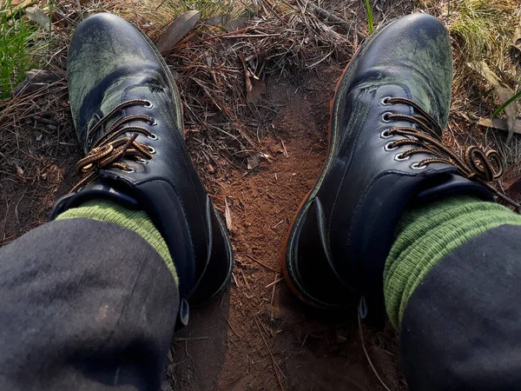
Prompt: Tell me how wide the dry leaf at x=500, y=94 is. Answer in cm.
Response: 1.7 cm

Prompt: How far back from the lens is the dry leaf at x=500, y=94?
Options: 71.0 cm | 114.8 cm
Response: 71.0 cm

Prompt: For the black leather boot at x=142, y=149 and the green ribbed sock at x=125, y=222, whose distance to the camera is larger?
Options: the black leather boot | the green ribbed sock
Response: the black leather boot

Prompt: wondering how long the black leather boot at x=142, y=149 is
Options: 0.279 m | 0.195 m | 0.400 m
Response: 0.279 m

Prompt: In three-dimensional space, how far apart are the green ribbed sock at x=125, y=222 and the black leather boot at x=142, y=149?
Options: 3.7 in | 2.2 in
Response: 3.7 in

